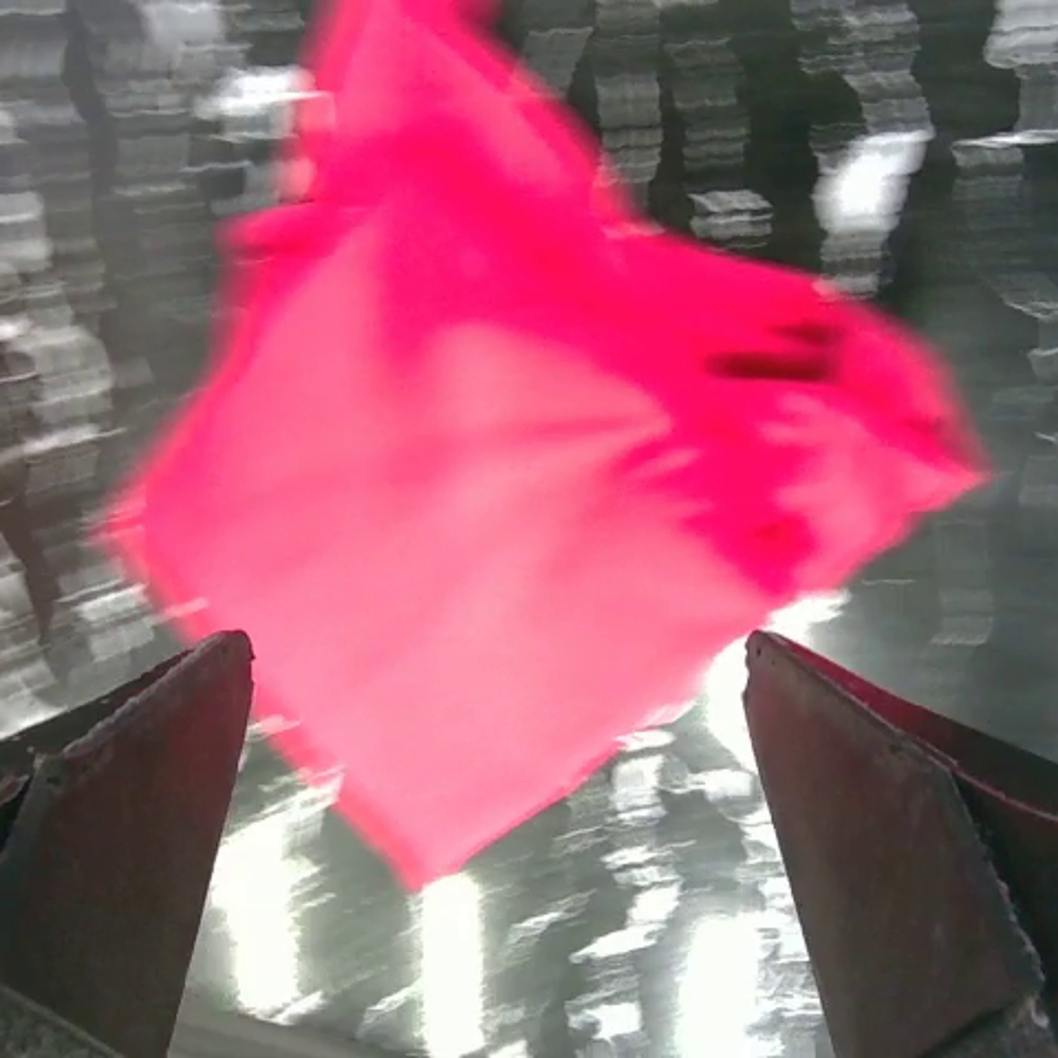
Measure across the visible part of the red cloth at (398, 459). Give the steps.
True size ≈ 20.4 cm
Opposite edges: (191, 634), (665, 236)
Size in pixels = √((665 − 191)² + (634 − 236)²) = 619 px
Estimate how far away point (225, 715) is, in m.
0.136
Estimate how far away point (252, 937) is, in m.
0.383
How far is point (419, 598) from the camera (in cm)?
27.4
